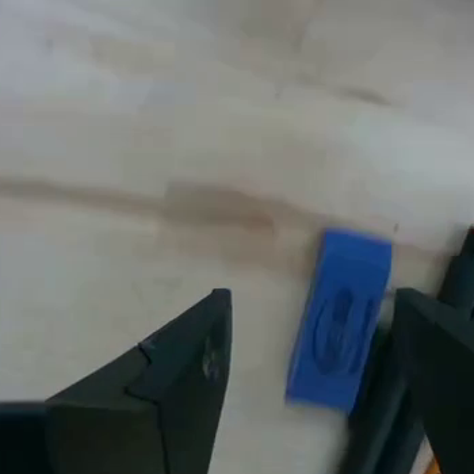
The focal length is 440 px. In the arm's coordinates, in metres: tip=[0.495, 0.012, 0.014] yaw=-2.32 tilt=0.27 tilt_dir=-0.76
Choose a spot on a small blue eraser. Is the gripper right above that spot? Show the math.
Small blue eraser: at (340, 314)
Where the gripper would land: (317, 296)
Offset right in the picture ≈ 0.007 m
Offset up in the picture ≈ -0.006 m
Picture right, in the arm's axes = (cos(yaw), sin(yaw)) = (cos(-2.32), sin(-2.32)) = (-0.681, -0.732)
Picture up, in the arm's axes = (-sin(yaw), cos(yaw)) = (0.732, -0.681)
Move = offset right * picture right + offset up * picture up = 0.007 * (-0.681, -0.732) + (-0.006) * (0.732, -0.681) = (-0.009, -0.001) m
New position = tip + move = (0.495, 0.012) + (-0.009, -0.001) = (0.486, 0.011) m
Distance to move = sqrt((-0.009)^2 + (-0.001)^2) = 0.009 m
Lined up (within 0.02 m)? 0.009 < 0.02, so yes
